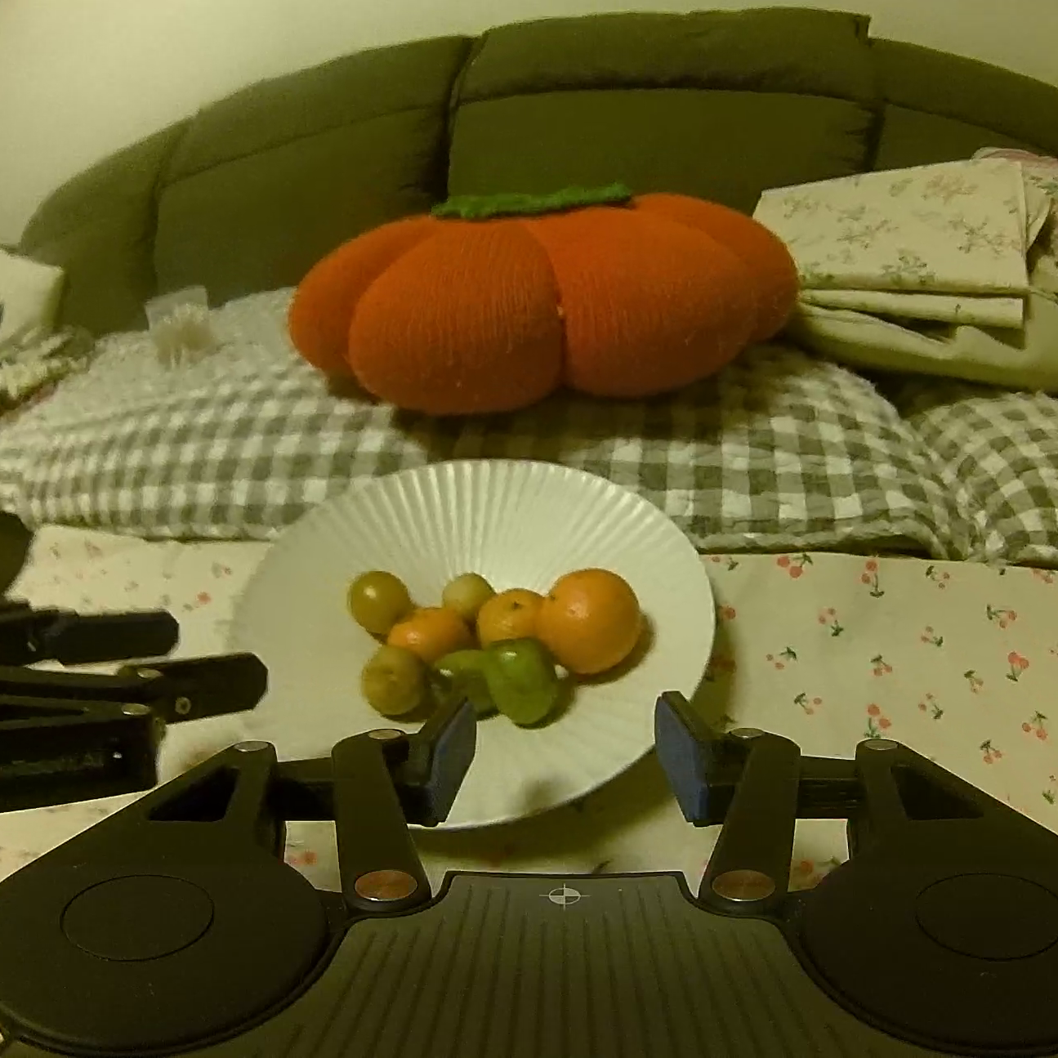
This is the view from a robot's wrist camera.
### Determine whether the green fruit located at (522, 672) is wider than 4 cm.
No

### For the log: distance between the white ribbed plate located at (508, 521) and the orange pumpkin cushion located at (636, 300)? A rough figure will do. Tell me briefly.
About 13 cm.

